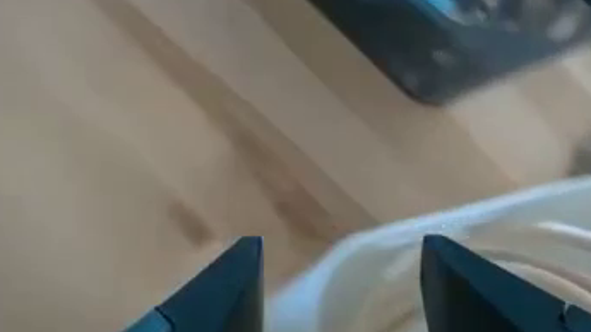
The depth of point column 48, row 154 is 217mm.
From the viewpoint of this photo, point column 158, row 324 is 69mm away.
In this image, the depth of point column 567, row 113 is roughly 316mm.
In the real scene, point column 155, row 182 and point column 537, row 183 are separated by 198mm, point to point.
